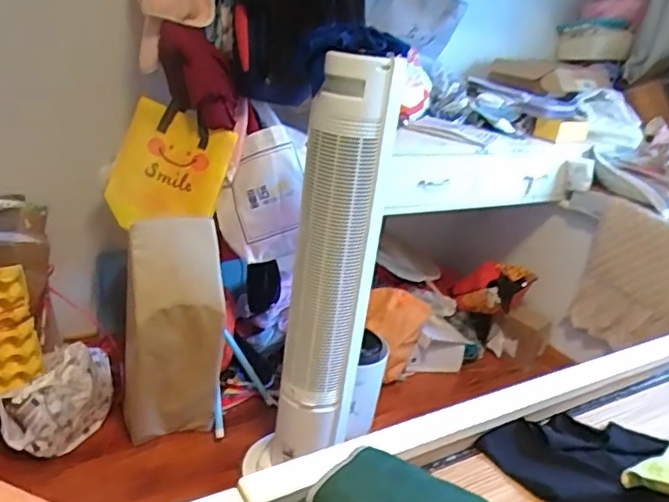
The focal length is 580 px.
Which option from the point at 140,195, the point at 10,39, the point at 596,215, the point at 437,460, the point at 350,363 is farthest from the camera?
the point at 596,215

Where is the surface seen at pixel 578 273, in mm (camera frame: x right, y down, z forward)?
(742, 68, 1760)

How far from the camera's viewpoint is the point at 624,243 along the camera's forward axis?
64.06 inches

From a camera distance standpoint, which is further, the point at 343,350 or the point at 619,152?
the point at 619,152

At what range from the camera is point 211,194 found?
4.615ft

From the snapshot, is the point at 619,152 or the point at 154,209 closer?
the point at 154,209

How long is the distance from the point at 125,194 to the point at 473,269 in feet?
3.70

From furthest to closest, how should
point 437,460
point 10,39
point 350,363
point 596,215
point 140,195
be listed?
1. point 596,215
2. point 140,195
3. point 350,363
4. point 437,460
5. point 10,39

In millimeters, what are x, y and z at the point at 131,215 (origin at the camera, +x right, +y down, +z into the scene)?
(-508, -89, 1449)

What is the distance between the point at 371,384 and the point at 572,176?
32.62 inches

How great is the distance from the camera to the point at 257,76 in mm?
1198

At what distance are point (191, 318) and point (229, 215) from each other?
0.878 ft

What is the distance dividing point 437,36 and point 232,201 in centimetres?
71.4

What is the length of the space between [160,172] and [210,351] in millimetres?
441

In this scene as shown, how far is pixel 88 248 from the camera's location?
1.56 m

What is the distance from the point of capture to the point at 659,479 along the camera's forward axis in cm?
82.0

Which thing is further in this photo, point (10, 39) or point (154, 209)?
point (154, 209)

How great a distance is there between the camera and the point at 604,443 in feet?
3.30

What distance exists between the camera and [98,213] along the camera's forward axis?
4.723ft

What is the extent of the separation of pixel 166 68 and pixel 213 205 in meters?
0.37

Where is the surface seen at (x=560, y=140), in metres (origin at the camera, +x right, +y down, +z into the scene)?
(0.662, -0.324, 1.696)

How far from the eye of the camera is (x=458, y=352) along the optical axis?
177.4 centimetres

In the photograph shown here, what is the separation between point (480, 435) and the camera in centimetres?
98.0
